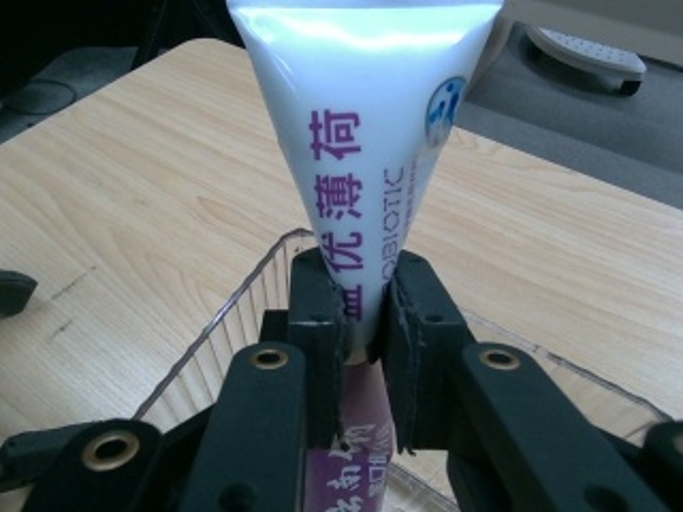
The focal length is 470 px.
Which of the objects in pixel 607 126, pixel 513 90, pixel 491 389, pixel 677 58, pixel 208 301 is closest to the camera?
pixel 491 389

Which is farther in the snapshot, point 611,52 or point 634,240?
point 611,52

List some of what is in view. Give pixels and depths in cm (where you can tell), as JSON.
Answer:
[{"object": "clear ribbed plastic box", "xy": [227, 321]}, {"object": "gripped white toothpaste tube", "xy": [366, 118], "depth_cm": 6.9}]

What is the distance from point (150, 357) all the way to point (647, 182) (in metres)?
1.425

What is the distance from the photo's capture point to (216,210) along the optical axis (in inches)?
11.89

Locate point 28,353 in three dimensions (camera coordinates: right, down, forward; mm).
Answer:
(-161, 50, 229)

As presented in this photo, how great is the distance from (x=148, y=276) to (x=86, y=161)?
12.1 cm

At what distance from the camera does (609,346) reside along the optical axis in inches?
10.33

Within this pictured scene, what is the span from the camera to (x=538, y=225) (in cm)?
31.8

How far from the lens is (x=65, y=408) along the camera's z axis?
0.701 feet

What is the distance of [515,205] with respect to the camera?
32.9cm

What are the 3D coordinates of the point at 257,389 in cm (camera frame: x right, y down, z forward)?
(-1.2, 1.8, 6.3)

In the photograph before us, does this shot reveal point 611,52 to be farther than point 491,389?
Yes

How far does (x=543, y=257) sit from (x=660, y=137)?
1.445 meters

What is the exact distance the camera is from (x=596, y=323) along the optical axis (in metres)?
0.271

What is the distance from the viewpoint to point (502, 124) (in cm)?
141.5

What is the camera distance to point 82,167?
318mm

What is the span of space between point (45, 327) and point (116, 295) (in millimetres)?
39
